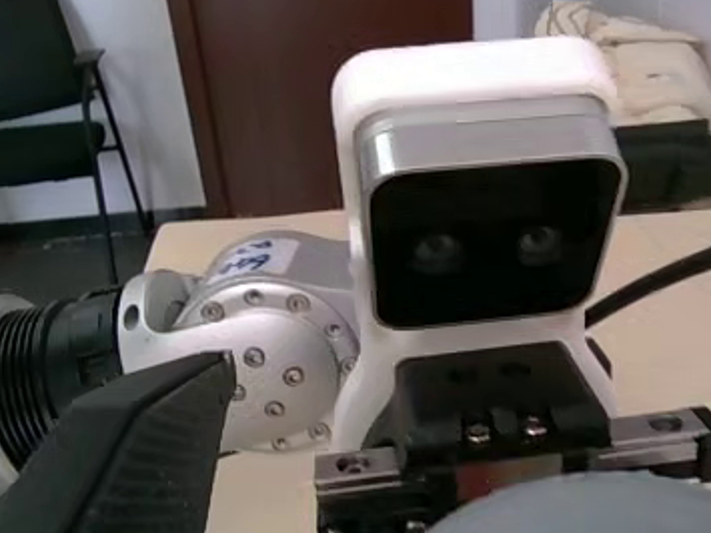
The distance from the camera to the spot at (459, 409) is 14.4 cm.
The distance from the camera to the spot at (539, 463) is 13.7 cm.
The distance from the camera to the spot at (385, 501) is 14.1 cm.
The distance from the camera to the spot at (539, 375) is 15.0 cm.
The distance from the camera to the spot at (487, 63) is 13.2 cm.
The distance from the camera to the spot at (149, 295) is 24.0 cm.
